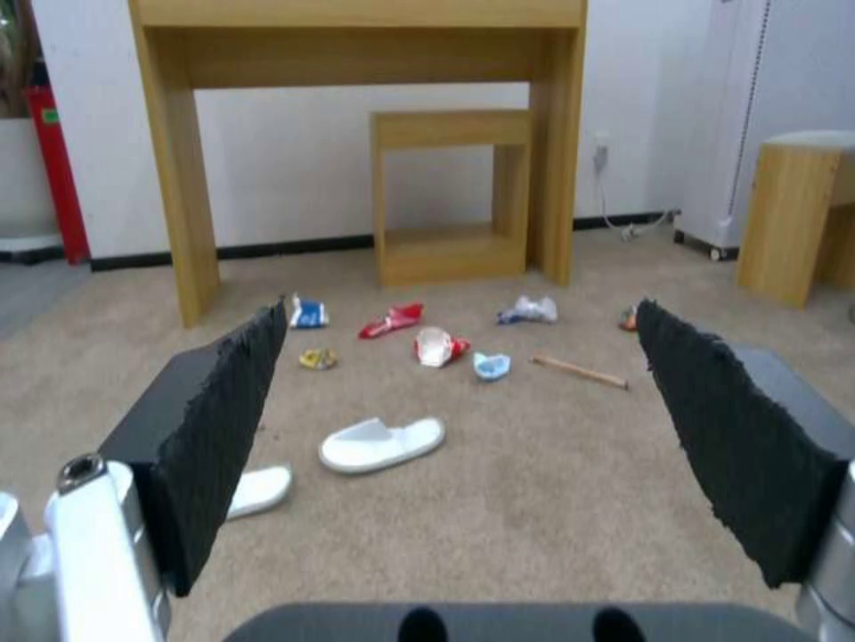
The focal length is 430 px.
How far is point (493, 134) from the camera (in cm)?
157.9
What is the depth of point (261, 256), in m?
1.982
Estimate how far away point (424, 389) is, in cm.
108.6
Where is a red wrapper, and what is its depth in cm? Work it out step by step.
Location: (408, 315)
Opposite edges: (363, 329), (422, 310)
Apparent size = √((422 - 363)² + (329 - 310)²) = 62 px
Physical size ≈ 19.8 cm
Depth = focal length · physical size / apparent size = 430 · 19.8 / 62 = 137.3 cm
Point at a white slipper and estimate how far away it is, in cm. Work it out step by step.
Location: (370, 447)
Opposite edges: (322, 462), (441, 422)
Apparent size = √((441 - 322)² + (462 - 422)²) = 126 px
Physical size ≈ 25.8 cm
Depth = focal length · physical size / apparent size = 430 · 25.8 / 126 = 88.0 cm
